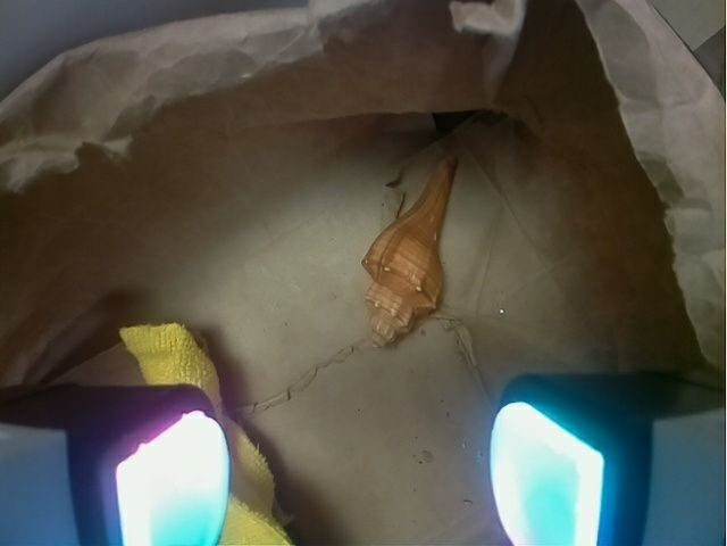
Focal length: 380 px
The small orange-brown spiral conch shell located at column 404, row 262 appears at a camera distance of 5.7 in.
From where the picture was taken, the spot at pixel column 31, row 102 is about 2.8 in away.
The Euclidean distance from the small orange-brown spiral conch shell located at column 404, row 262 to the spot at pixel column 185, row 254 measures 3.8 in.
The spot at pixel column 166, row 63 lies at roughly 2.9 in from the camera.
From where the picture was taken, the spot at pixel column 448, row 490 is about 6.4 in away.
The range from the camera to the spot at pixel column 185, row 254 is 6.5 in.
